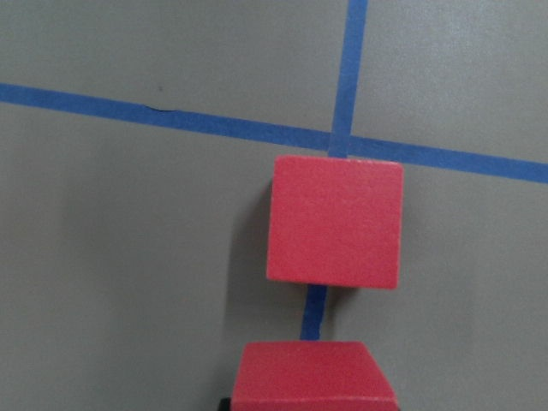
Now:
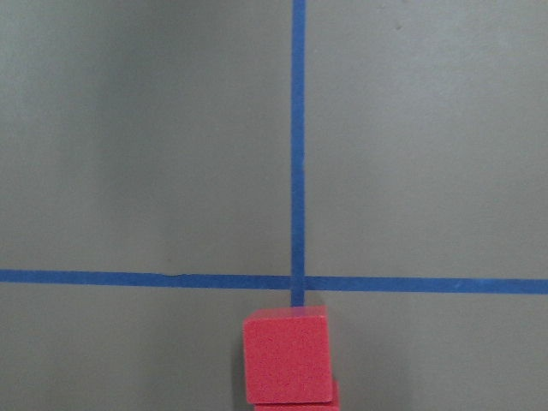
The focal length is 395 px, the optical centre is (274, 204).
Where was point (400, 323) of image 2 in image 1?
[470, 214]
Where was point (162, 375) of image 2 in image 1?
[128, 245]
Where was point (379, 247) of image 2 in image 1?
[459, 110]
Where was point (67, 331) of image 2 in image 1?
out of view
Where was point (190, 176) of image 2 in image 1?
out of view
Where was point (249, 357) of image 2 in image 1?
[276, 210]
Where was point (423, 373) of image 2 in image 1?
[489, 283]
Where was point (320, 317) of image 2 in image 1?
[394, 163]
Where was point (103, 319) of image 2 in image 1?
[51, 159]
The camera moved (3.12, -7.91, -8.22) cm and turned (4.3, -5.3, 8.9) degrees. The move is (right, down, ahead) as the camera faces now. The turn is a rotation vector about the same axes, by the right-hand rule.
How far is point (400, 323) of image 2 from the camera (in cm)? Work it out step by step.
In image 1: (470, 214)
Lens distortion: small
Corrected for the turn = (470, 214) rotated by (-4.3, 5.3, -8.9) degrees = (520, 210)
Disparity in x = 520 - 400 = 120 px
Pixels from centre = 520 - 274 = 246 px
Depth = (focal length * move right - pixels from centre * move ahead) / disparity = (395 * 3.12 - 246 * (-8.22)) / 120 = (1232.4 - (-2022.12)) / 120 = 3254.52 / 120 = 27.1 cm
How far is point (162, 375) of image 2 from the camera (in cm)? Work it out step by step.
In image 1: (128, 245)
Lens distortion: small
Corrected for the turn = (128, 245) rotated by (-4.3, 5.3, -8.9) degrees = (177, 293)
Disparity in y = 293 - 375 = -82 px
Pixels from centre = 293 - 204 = 89 px
Depth = (focal length * move down - pixels from centre * move ahead) / disparity = (395 * (-7.91) - 89 * (-8.22)) / (-82) = (-3124.45 - (-731.58)) / (-82) = -2392.87 / (-82) = 29.2 cm
